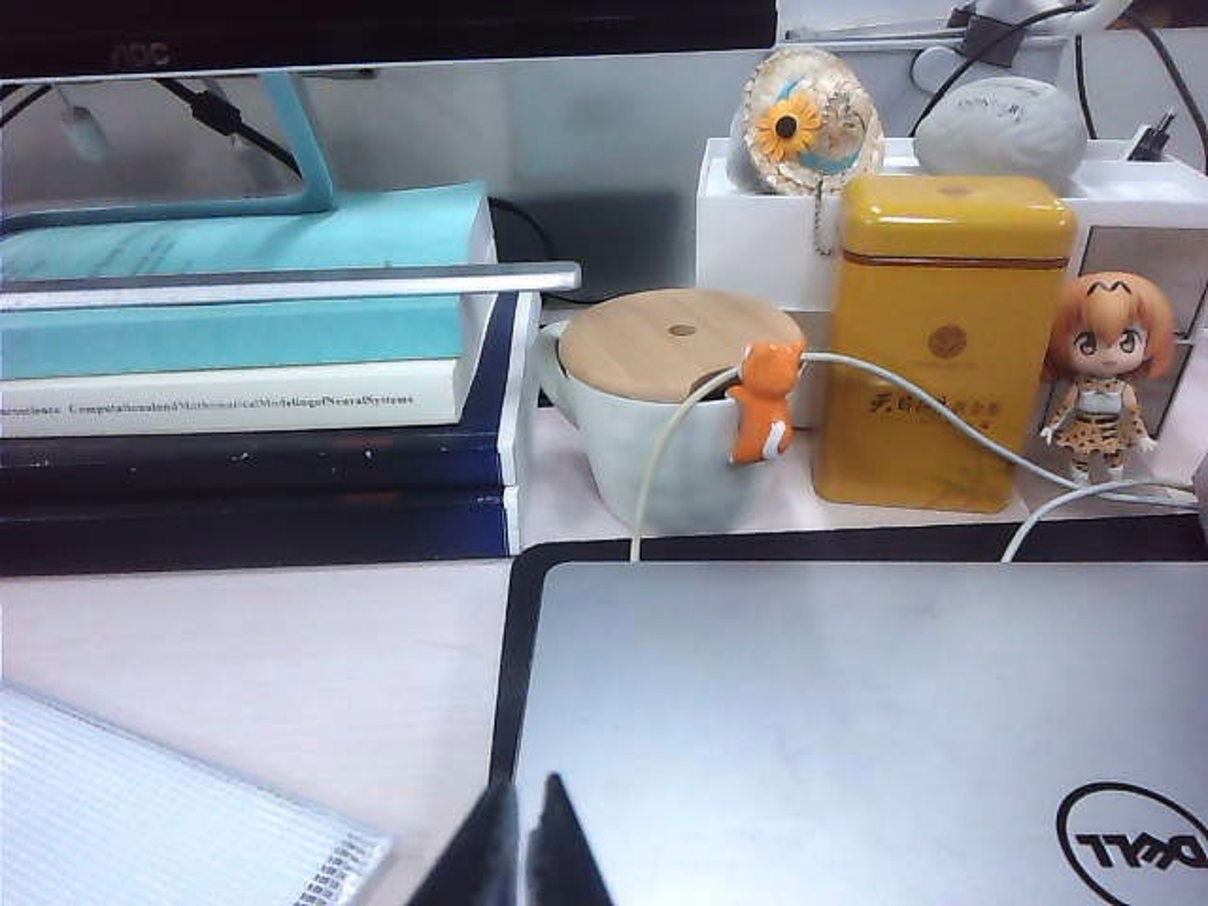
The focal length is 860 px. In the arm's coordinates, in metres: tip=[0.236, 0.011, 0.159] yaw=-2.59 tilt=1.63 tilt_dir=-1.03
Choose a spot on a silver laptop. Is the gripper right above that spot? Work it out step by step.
Silver laptop: pixel (850, 718)
Going straight down, the gripper lands: below the image
Error right in the image ≈ 0.070 m
Error up in the image ≈ 0.120 m
Image right, in the arm's axes = (cos(yaw), sin(yaw)) = (cos(-2.59), sin(-2.59)) = (-0.852, -0.524)
Image up, in the arm's axes = (-sin(yaw), cos(yaw)) = (0.524, -0.852)
Move = error right * image right + error up * image up = 0.070 * (-0.852, -0.524) + 0.120 * (0.524, -0.852) = (0.003, -0.139) m
Goal = tip + move = (0.236, 0.011) + (0.003, -0.139) = (0.239, -0.128) m
Length of the move = sqrt(0.003^2 + (-0.139)^2) = 0.139 m
Lined up (within 0.02 m)? 0.139 >= 0.02, so no
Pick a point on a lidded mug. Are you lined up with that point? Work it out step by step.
Lidded mug: pixel (699, 476)
Going straight down, the gripper lands: below the image
Error right in the image ≈ 0.035 m
Error up in the image ≈ 0.234 m
Image right, in the arm's axes = (cos(yaw), sin(yaw)) = (cos(-2.59), sin(-2.59)) = (-0.852, -0.524)
Image up, in the arm's axes = (-sin(yaw), cos(yaw)) = (0.524, -0.852)
Move = error right * image right + error up * image up = 0.035 * (-0.852, -0.524) + 0.234 * (0.524, -0.852) = (0.093, -0.218) m
Goal = tip + move = (0.236, 0.011) + (0.093, -0.218) = (0.329, -0.207) m
Length of the move = sqrt(0.093^2 + (-0.218)^2) = 0.237 m
Lined up (within 0.02 m)? 0.237 >= 0.02, so no
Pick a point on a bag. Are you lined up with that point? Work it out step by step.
Bag: pixel (151, 812)
Going straight down, the gripper lands: below the image
Error right in the image ≈ -0.139 m
Error up in the image ≈ 0.110 m
Image right, in the arm's axes = (cos(yaw), sin(yaw)) = (cos(-2.59), sin(-2.59)) = (-0.852, -0.524)
Image up, in the arm's axes = (-sin(yaw), cos(yaw)) = (0.524, -0.852)
Move = error right * image right + error up * image up = -0.139 * (-0.852, -0.524) + 0.110 * (0.524, -0.852) = (0.176, -0.021) m
Goal = tip + move = (0.236, 0.011) + (0.176, -0.021) = (0.412, -0.010) m
Length of the move = sqrt(0.176^2 + (-0.021)^2) = 0.177 m
Lined up (within 0.02 m)? 0.177 >= 0.02, so no
